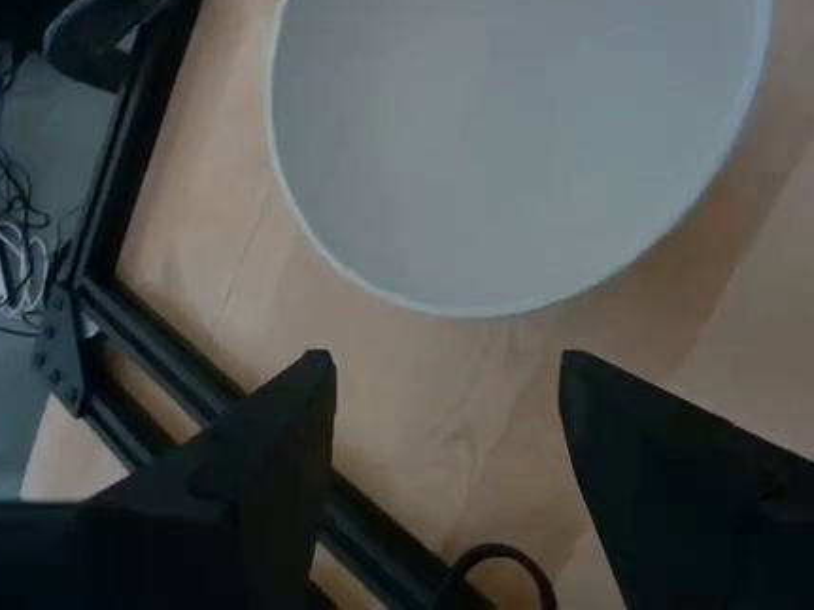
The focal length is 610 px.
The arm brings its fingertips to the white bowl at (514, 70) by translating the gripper 3 cm to the right, 5 cm up and 15 cm forward.
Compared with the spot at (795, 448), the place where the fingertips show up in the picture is higher.
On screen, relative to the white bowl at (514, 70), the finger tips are lower.
